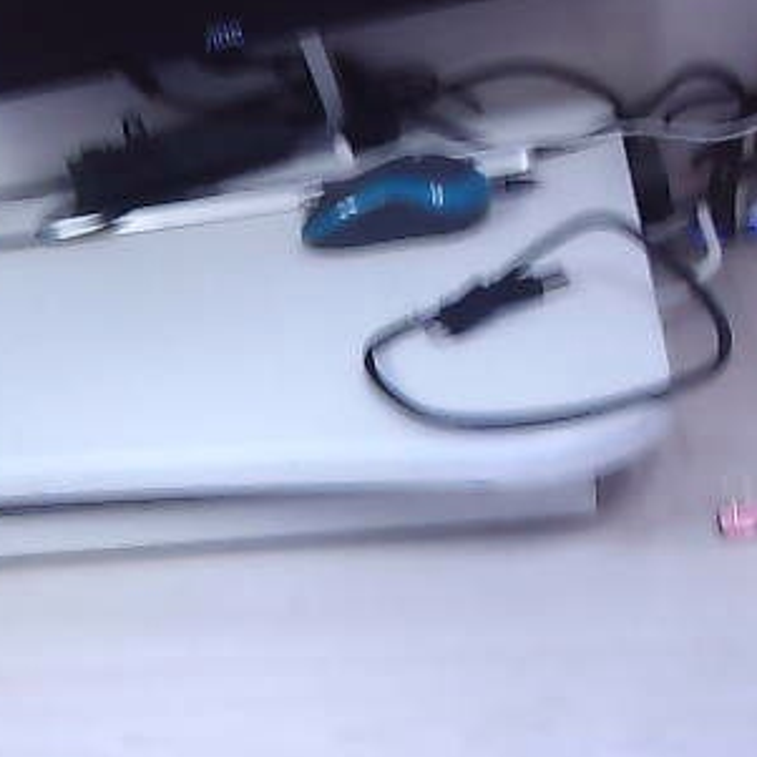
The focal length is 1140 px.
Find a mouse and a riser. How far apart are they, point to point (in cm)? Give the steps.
Mouse: at (393, 202), depth: about 55.3 cm
Riser: at (194, 391), depth: about 47.1 cm
Offset across the image: about 13.5 cm
Depth offset = 55.3 - 47.1 = 8.2 cm
Total distance = sqrt(offset across the image^2 + depth offset^2) = sqrt(13.5^2 + 8.2^2) = 15.8 cm
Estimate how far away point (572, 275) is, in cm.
48.6
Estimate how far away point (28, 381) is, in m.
0.521
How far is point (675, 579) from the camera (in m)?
0.391
